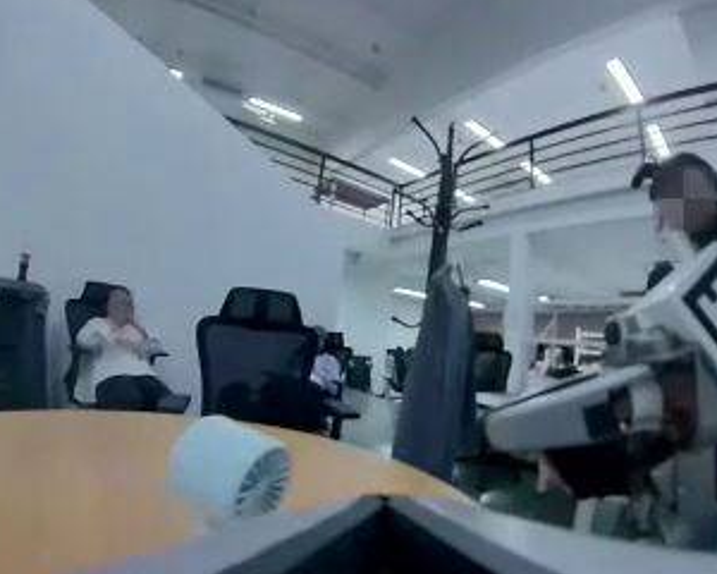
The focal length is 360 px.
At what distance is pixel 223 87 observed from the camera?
5841 millimetres

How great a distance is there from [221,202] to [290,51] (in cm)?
383.9

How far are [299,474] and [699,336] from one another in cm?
53.9

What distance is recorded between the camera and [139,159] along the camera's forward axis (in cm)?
233.2

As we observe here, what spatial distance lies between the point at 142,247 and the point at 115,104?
1084 mm

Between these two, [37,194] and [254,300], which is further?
[37,194]

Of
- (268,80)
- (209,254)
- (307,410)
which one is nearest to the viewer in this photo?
(307,410)

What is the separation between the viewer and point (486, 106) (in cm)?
522.7

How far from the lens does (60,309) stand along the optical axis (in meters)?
1.945

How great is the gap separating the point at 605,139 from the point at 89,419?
5.051 metres

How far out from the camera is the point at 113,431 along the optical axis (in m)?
0.578

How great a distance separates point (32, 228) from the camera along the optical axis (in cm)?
186.8

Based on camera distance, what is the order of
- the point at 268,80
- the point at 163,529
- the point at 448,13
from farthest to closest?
the point at 268,80
the point at 448,13
the point at 163,529

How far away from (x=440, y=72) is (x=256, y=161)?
3.624m

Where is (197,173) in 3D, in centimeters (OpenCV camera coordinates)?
(-121.9, -88.0, 258.7)

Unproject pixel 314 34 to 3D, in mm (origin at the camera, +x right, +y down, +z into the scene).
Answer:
(-652, -3751, 4831)

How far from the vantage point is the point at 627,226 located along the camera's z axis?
2.969 metres

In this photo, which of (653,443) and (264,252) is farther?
(264,252)

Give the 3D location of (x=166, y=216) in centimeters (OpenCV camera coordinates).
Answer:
(-138.9, -53.1, 244.1)

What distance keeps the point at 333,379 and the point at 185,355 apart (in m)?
1.098

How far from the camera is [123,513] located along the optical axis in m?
0.330

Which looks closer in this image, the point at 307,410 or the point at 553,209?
the point at 307,410

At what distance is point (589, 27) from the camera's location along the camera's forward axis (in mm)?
3203
